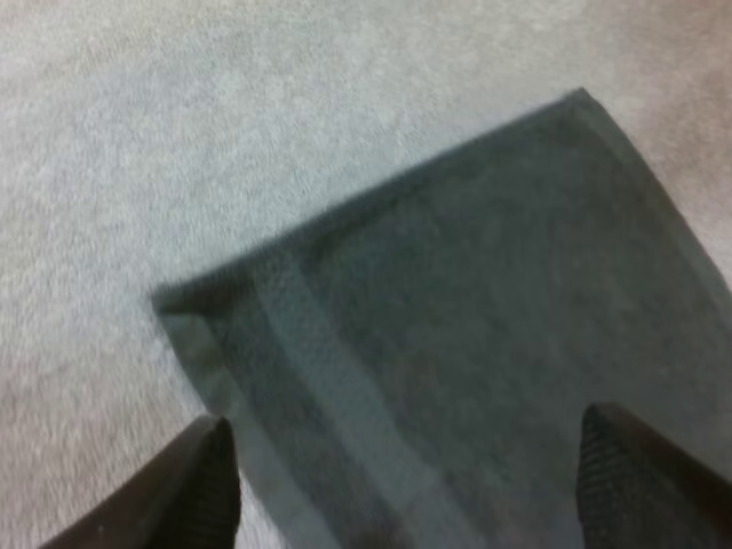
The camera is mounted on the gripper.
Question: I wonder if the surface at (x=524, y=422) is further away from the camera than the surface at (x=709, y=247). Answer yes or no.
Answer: no

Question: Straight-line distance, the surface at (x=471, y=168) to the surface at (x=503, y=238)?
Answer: approximately 4.2 cm

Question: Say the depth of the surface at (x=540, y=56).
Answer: approximately 41.2 cm

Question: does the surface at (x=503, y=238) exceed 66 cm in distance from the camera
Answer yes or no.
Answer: no

